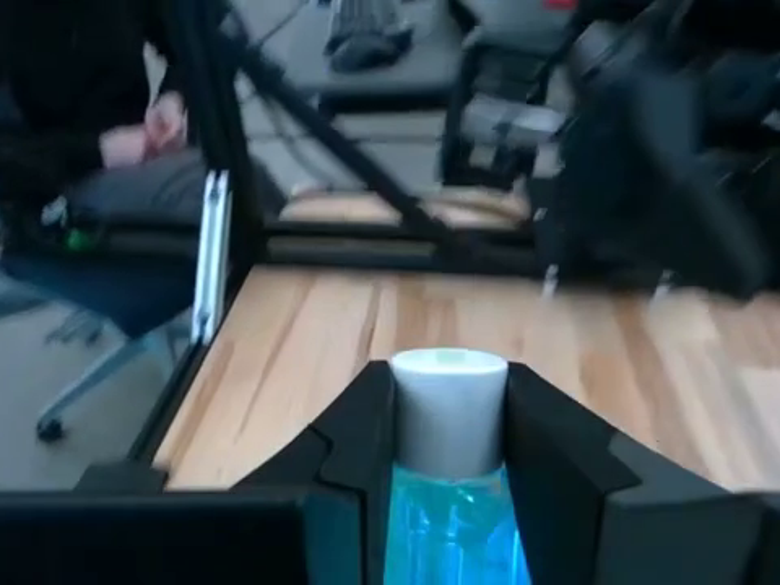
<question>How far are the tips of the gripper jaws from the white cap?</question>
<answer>0.020m</answer>
